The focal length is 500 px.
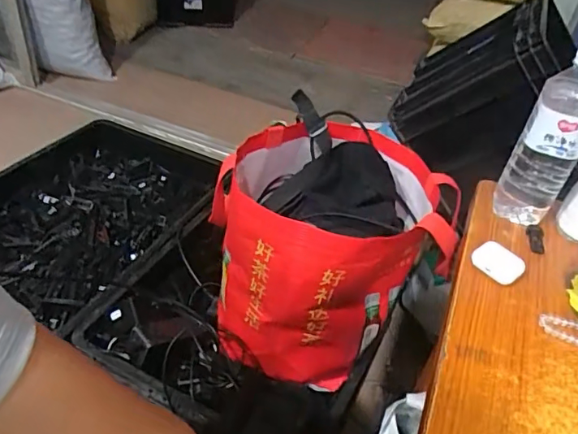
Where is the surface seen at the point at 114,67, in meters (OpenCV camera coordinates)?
(-0.768, -0.657, 2.200)

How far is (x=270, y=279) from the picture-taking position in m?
0.640

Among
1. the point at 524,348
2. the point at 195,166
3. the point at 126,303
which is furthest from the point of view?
the point at 195,166

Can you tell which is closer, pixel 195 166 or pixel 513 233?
pixel 513 233

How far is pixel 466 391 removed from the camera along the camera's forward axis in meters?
0.421

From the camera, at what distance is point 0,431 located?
0.249m

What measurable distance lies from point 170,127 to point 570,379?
5.190 feet

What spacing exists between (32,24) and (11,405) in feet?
6.360

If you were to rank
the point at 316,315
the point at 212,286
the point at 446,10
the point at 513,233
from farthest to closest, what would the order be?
the point at 446,10, the point at 212,286, the point at 316,315, the point at 513,233

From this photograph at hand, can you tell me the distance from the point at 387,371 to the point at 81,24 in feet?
5.439

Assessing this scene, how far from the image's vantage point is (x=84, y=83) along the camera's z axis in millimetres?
2053

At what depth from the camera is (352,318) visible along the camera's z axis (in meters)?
0.691

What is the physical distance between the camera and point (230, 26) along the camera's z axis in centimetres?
253.8

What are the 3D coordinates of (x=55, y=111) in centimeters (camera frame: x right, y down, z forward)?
(-89.9, -40.5, 192.2)

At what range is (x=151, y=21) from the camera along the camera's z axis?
2471 mm

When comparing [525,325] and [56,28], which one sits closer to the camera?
[525,325]

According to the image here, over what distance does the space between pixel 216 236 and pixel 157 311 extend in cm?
26.6

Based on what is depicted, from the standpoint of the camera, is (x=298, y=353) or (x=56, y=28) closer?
(x=298, y=353)

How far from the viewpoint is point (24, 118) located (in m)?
1.949

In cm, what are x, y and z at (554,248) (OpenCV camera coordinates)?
(31.5, 3.7, 59.0)

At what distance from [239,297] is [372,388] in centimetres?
52.7

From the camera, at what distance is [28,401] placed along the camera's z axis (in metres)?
0.254

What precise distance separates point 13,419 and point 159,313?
1.731 ft
